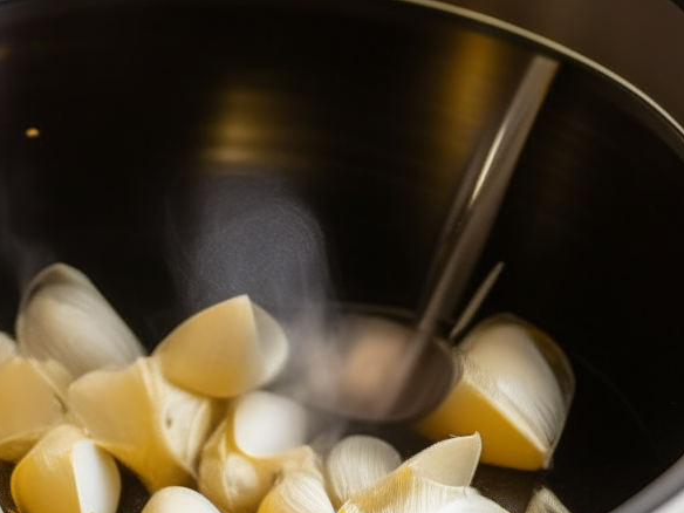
Set the gripper width for the peeled garlic clove @ (507, 395): how wide is it? Answer in centimetres. Answer in JSON.
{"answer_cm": 2}

please estimate depth for the metal spoon
Answer in centimetres. Answer in JSON.
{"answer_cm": 40}

